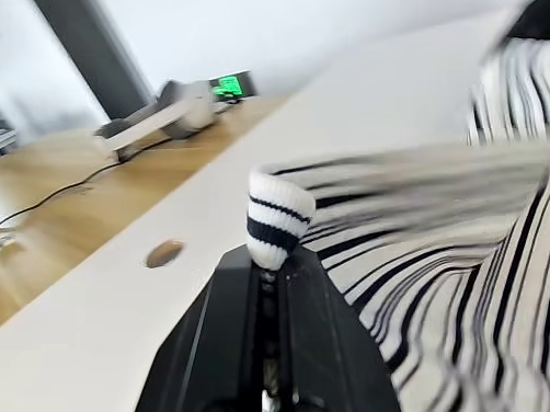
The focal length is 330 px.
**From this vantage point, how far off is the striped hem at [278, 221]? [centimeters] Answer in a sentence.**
The distance between the lens and the striped hem at [278, 221] is 7.7 centimeters.

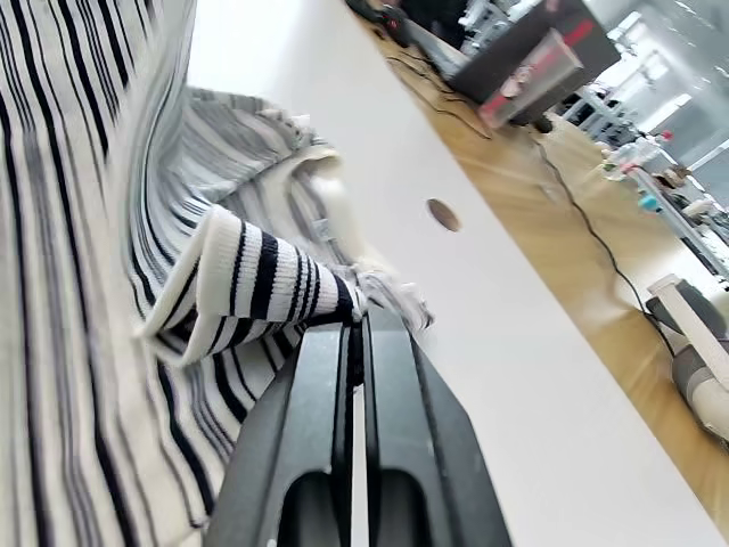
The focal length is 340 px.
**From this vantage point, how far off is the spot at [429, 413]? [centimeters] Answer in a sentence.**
The distance between the lens and the spot at [429, 413] is 6.2 centimeters.

